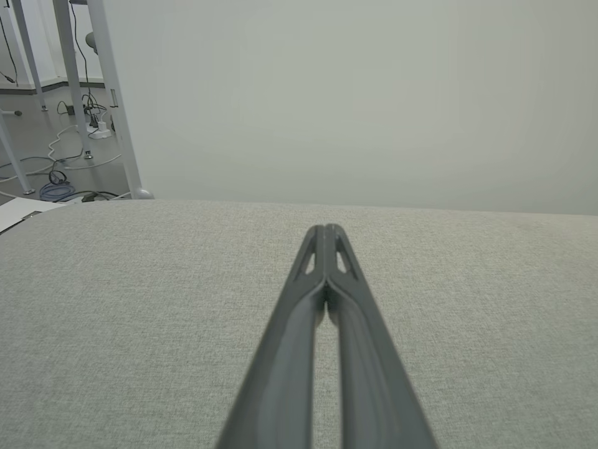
From this vantage point, how far off is the point at <5, 217> (cm)? Answer in JSON.
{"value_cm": 70.9}
distance from camera to the point at <405, 161> (cm)? Answer in JSON.
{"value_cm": 64.4}
quick check: the point at <225, 310> or the point at <445, 269> closer to cam? Answer in JSON.
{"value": "point at <225, 310>"}
From this vantage point, how far off is the point at <94, 88> (cm)? Answer in JSON.
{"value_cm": 221.1}
Depth of the point at <233, 359> from the viewer (cm)? Answer in JSON.
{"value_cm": 22.8}
Camera distance of the point at <47, 321> (cm)? Answer in JSON.
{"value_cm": 25.3}
